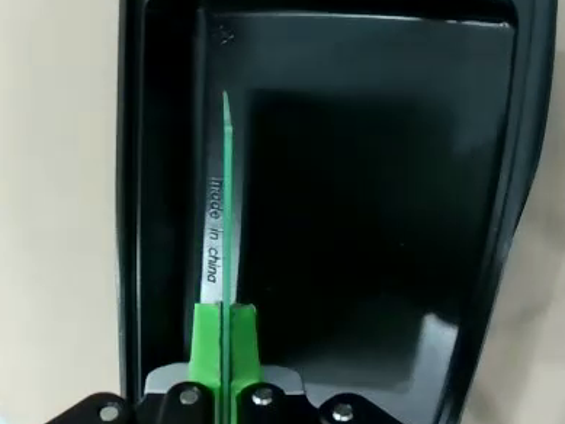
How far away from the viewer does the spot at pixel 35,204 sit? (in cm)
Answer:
29.0 cm
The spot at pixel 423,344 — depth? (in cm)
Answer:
16.1 cm
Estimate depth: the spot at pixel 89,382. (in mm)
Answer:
298 mm
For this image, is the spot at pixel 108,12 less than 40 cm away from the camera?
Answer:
Yes
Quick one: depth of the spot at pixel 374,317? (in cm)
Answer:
17.0 cm
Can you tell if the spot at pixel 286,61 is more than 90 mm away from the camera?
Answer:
Yes
